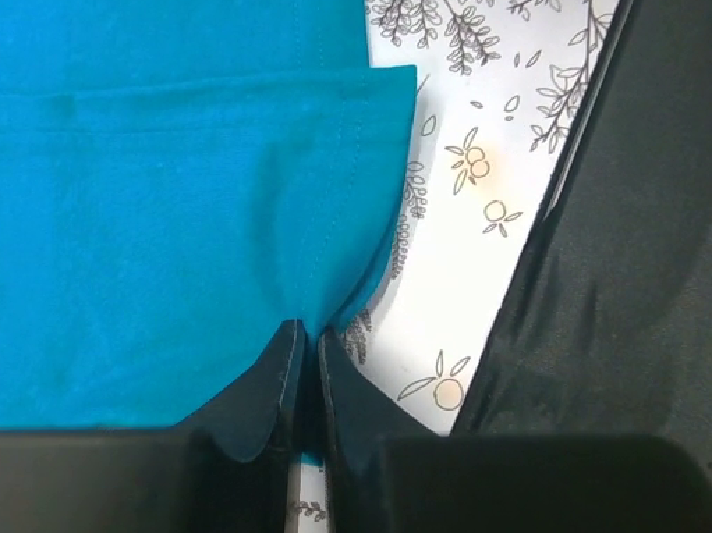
Question: Tell me the distance from the camera to the spot at pixel (x=517, y=144).
Answer: That's 15.6 centimetres.

Question: Of the spot at pixel (x=410, y=426) and the spot at pixel (x=66, y=187), which has the smaller depth?
Answer: That's the spot at pixel (x=410, y=426).

Question: Find the depth of the spot at pixel (x=478, y=425).
Answer: Estimated at 15.1 centimetres.

Question: From where this photo was taken, how far away is the spot at pixel (x=400, y=316)?
Answer: 15.5 centimetres from the camera.

Question: How far does the camera sit from the spot at pixel (x=176, y=252)?
Answer: 16.0 centimetres from the camera.

Question: Distance, the spot at pixel (x=66, y=187) to the spot at pixel (x=410, y=426)?
Answer: Roughly 13.9 centimetres.

